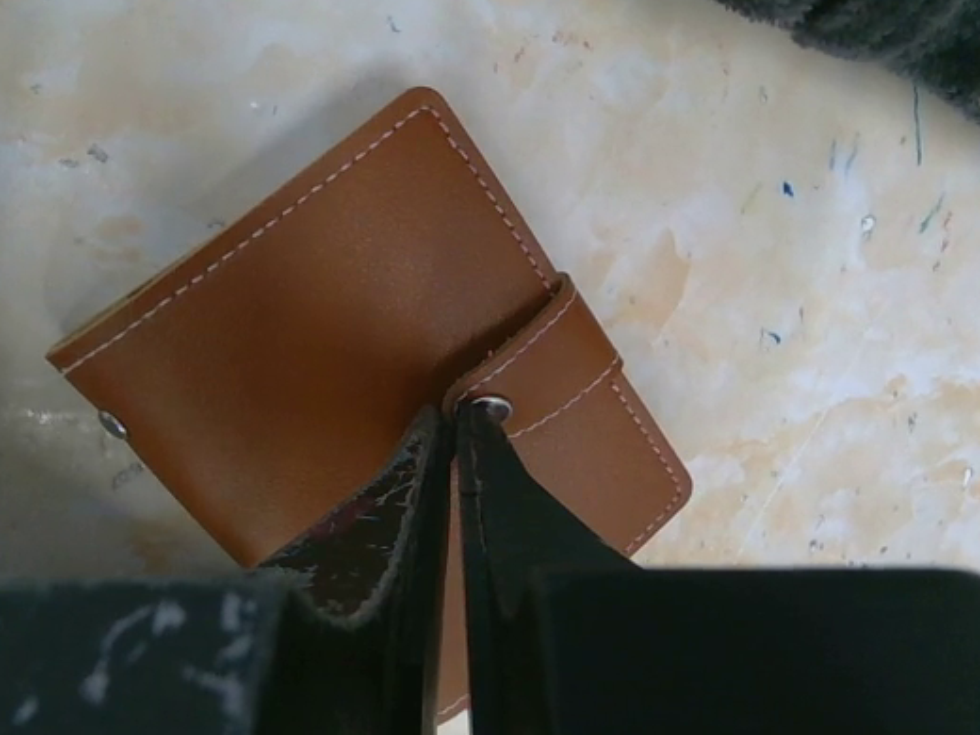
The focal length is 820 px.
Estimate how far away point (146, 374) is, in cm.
13.9
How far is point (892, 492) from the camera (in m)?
0.216
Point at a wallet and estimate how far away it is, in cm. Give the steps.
Location: (374, 302)
Edge pixels: (216, 540), (572, 283)
Size in the image = √((572 − 216)² + (540 − 283)²) = 439 px
Physical size ≈ 8.1 cm
Depth = focal length × physical size / size in the image = 820 × 8.1 / 439 = 15.1 cm
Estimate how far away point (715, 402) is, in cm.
19.0
